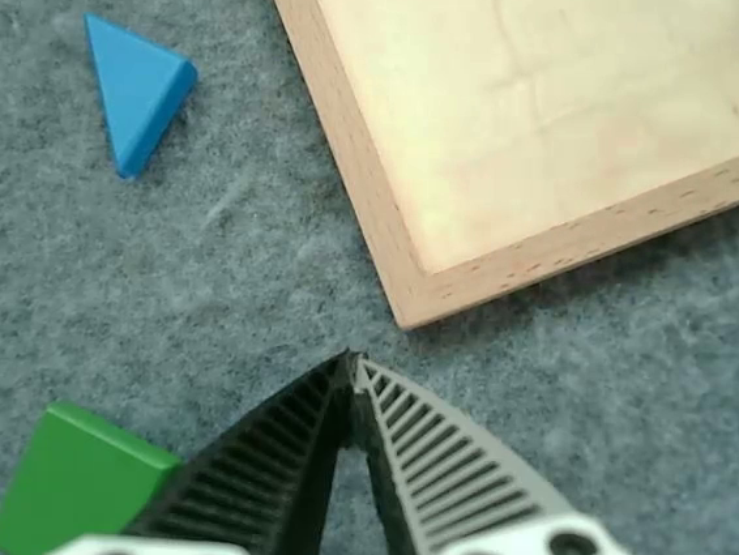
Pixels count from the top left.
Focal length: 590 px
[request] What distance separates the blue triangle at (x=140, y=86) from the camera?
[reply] 0.152 meters
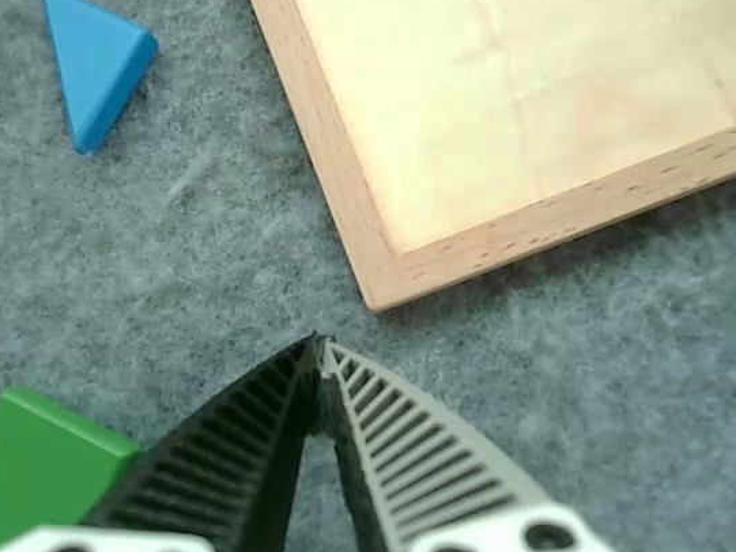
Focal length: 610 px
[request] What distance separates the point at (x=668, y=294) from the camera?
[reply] 0.131 meters
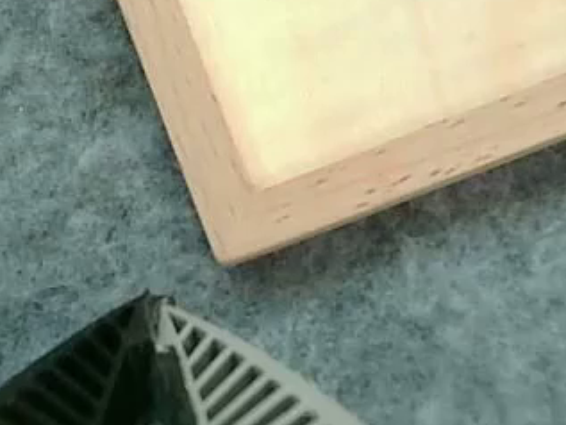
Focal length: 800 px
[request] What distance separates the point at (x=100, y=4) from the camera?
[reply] 0.146 meters
